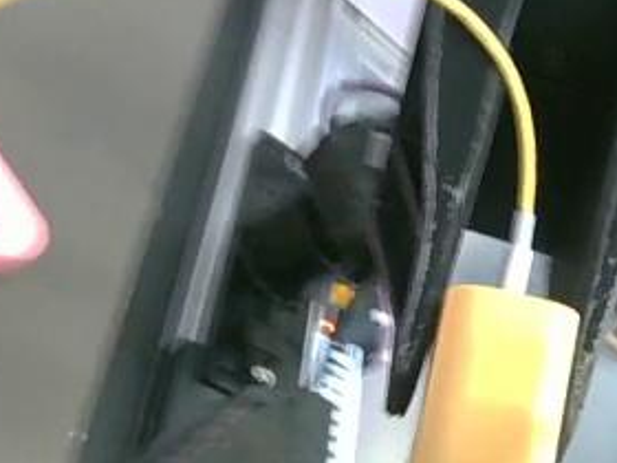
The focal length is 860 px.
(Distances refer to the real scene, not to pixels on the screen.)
What's the spatial distance between the spot at pixel (87, 281) and the spot at pixel (234, 285)? A rough figure will do.
=> I get 9 cm.
what's the real distance the spot at pixel (106, 320) to the spot at pixel (269, 82)
A rough figure will do.
=> Around 25 cm.
What's the range from the camera to the spot at pixel (106, 320)? A rough figure will do.
=> The spot at pixel (106, 320) sits about 48 cm away.
Estimate how far from the lens the spot at pixel (355, 212) is. A rough figure will do.
=> Its depth is about 47 cm.
Please tell me the depth of the spot at pixel (31, 181) as seen from the camera. A rough figure will do.
=> 49 cm.
Estimate depth: the spot at pixel (234, 285). A rough figure will do.
=> Somewhere near 54 cm.
So how far away from us is the spot at pixel (269, 82) in this picture? A rough figure will do.
=> It's about 66 cm away.
How far away does the spot at pixel (87, 281) sit from the point where this was shot? A rough figure will do.
=> Roughly 48 cm.
